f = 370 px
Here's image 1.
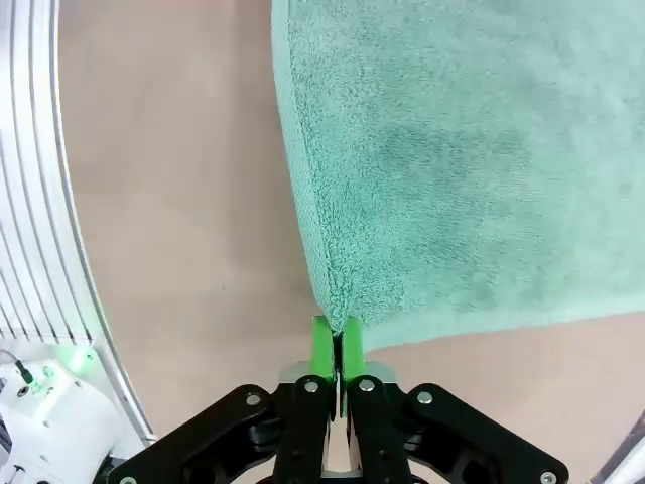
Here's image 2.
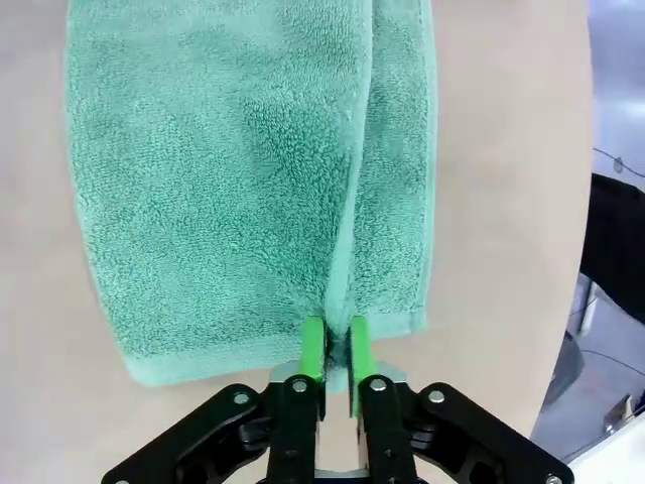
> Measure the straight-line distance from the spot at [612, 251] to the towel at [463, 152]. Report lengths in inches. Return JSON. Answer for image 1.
{"result_in": 5.2}
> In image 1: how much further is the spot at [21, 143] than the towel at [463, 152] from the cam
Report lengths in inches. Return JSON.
{"result_in": 4.4}
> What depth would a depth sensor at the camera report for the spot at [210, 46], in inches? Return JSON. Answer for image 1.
{"result_in": 5.7}
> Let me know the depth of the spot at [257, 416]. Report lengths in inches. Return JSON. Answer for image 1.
{"result_in": 3.6}
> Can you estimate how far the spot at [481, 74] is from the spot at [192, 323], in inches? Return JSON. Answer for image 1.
{"result_in": 8.1}
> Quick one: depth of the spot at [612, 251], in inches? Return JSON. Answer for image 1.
{"result_in": 7.3}
